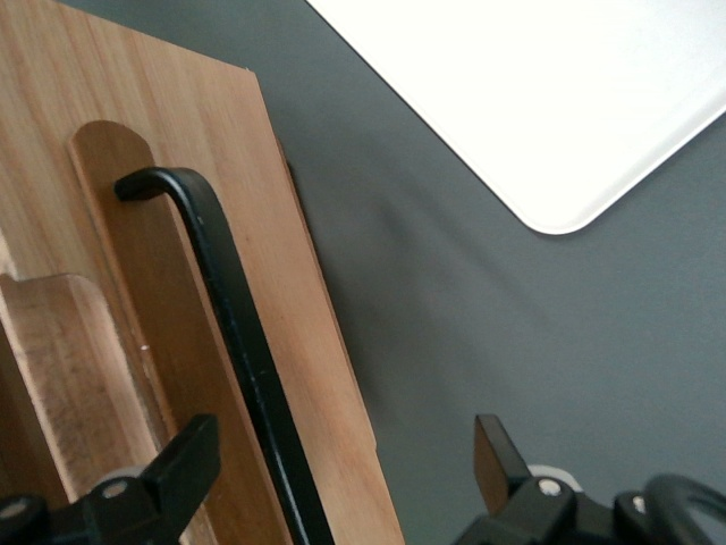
Input: Estimate the camera's range to the black handle at (233, 329). Answer in a sentence. Don't guess: give 'skip' if it isn't shown.
Output: The black handle at (233, 329) lies at roughly 15.1 centimetres from the camera.
